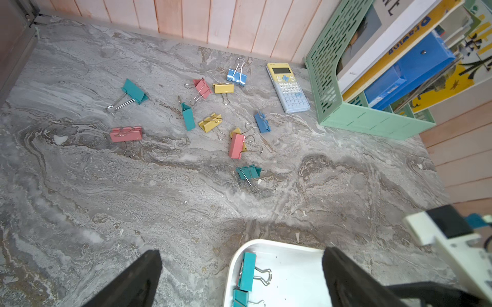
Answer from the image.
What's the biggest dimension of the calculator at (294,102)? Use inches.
6.3 in.
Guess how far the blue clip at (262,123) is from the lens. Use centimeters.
42.5 cm.
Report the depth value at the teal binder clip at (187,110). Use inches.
13.4 in.
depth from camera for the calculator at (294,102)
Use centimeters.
47.4 cm.
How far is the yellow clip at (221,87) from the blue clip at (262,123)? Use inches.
5.2 in.
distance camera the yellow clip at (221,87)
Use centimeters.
43.2 cm.
